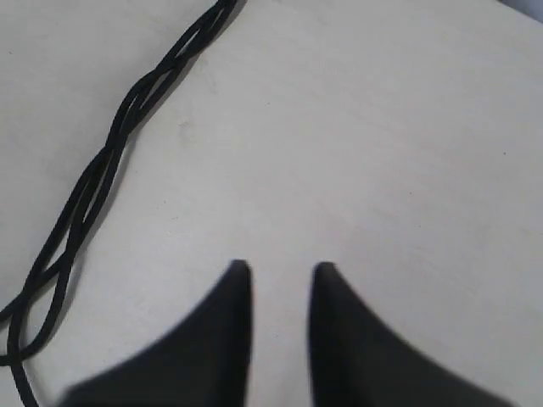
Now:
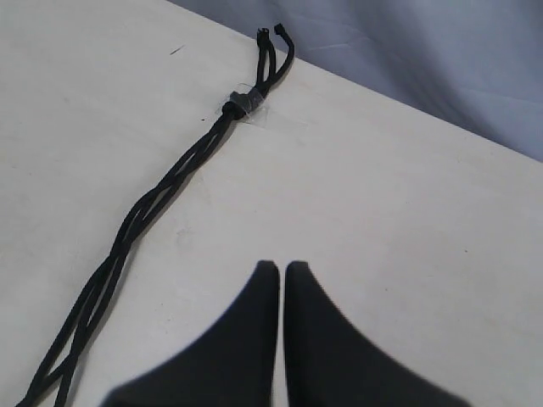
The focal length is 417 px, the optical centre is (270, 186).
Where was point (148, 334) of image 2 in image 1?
[151, 233]
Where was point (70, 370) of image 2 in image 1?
[66, 269]
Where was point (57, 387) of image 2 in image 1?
[54, 285]
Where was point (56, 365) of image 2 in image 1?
[51, 262]
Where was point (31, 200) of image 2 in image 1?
[12, 82]
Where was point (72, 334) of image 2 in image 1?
[68, 230]
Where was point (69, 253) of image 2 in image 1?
[58, 143]
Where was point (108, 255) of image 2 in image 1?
[103, 146]
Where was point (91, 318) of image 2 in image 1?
[86, 215]
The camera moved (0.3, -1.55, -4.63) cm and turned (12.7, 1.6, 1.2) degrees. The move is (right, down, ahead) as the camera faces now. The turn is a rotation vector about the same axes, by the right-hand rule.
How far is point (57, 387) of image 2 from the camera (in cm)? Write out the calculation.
In image 1: (54, 285)
Lens distortion: small
Without the rotation = (54, 285) rotated by (-12.7, -1.6, -1.2) degrees = (23, 398)
Parallax in x = 23 - 57 = -34 px
Pixels from centre = 23 - 270 = -247 px
Depth = (focal length * move right - pixels from centre * move ahead) / parallax = (417 * 0.3 - (-247) * (-4.63)) / (-34) = (125.1 - 1143.61) / (-34) = -1018.51 / (-34) = 30.0 cm
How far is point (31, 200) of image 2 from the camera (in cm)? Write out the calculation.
In image 1: (12, 82)
Lens distortion: small
Without the rotation = (12, 82) rotated by (-12.7, -1.6, -1.2) degrees = (2, 181)
Parallax in x = 2 - 31 = -29 px
Pixels from centre = 2 - 270 = -268 px
Depth = (focal length * move right - pixels from centre * move ahead) / parallax = (417 * 0.3 - (-268) * (-4.63)) / (-29) = (125.1 - 1240.84) / (-29) = -1115.74 / (-29) = 38.5 cm
